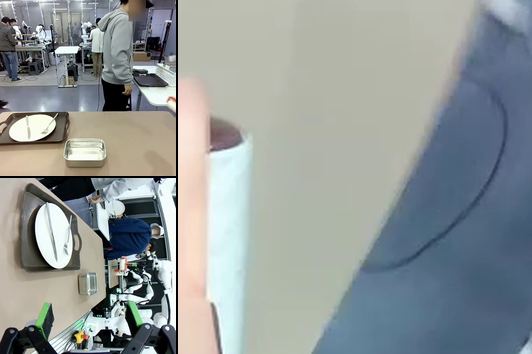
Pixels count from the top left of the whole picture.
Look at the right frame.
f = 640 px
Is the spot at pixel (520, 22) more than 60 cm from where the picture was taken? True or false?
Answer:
true
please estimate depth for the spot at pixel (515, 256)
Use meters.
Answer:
From where the picture was taken, the spot at pixel (515, 256) is about 1.576 m away.
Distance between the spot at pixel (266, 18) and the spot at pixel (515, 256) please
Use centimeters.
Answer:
The spot at pixel (515, 256) lies at a distance from the spot at pixel (266, 18) of about 128.2 cm.
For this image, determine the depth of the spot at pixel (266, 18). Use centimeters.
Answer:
In this image, the depth of the spot at pixel (266, 18) is roughly 41.5 cm.
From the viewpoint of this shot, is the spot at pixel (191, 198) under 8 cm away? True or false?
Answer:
false
